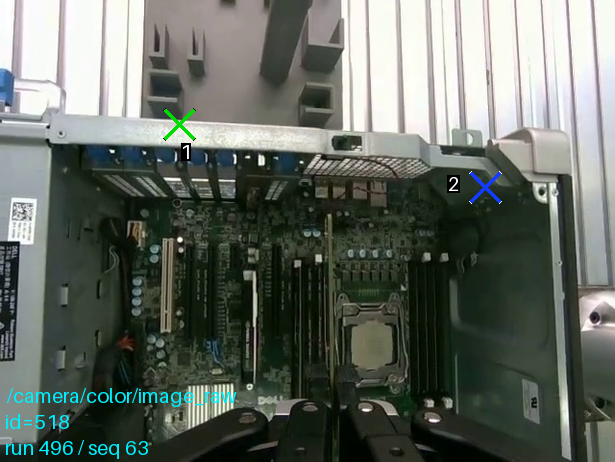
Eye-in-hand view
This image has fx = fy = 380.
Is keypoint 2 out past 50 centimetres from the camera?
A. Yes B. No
B. No
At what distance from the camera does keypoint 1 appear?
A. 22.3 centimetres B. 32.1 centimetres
A. 22.3 centimetres
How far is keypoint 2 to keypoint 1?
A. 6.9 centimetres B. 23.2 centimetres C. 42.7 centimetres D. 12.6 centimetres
B. 23.2 centimetres
